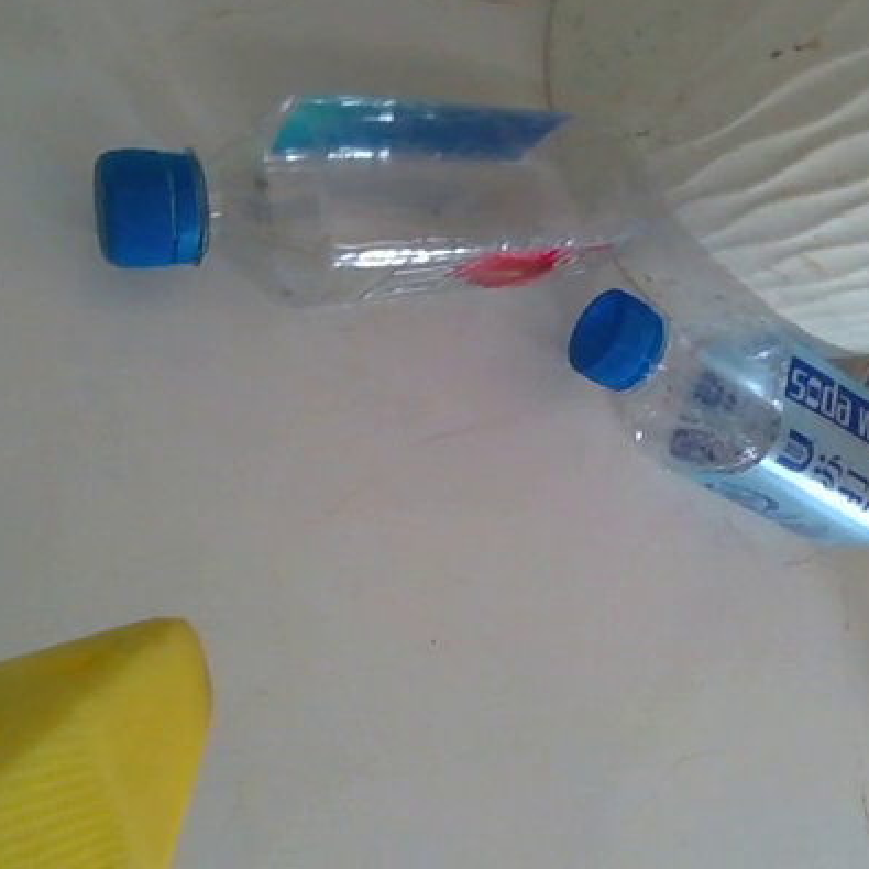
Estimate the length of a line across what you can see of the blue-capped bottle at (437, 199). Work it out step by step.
True size ≈ 15.9 cm
Opposite edges: (95, 199), (645, 199)
Size in the image = 645 - 95 = 550 px
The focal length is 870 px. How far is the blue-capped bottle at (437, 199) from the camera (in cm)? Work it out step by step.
Depth = focal length × true size / size in the image = 870 × 15.9 / 550 = 25.2 cm
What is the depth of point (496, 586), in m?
0.287
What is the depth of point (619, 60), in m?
0.294
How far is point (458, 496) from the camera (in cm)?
28.6
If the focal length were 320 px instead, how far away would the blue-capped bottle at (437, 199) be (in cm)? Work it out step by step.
Depth = focal length × true size / size in the image = 320 × 15.9 / 550 = 9.3 cm
